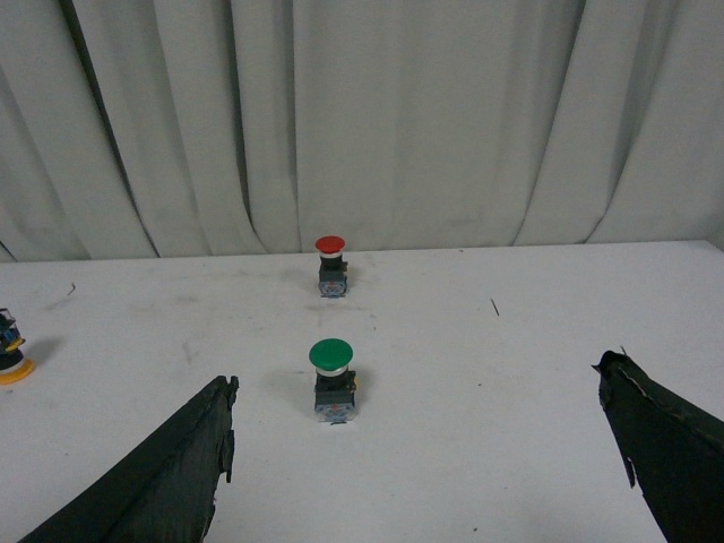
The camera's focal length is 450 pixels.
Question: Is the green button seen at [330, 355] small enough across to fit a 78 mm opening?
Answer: yep

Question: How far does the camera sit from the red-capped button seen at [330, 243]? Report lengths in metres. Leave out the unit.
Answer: 0.580

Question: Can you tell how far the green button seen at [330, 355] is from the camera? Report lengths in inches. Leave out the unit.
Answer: 15.5

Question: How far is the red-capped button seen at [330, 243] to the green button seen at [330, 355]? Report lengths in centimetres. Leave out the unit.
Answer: 21.8

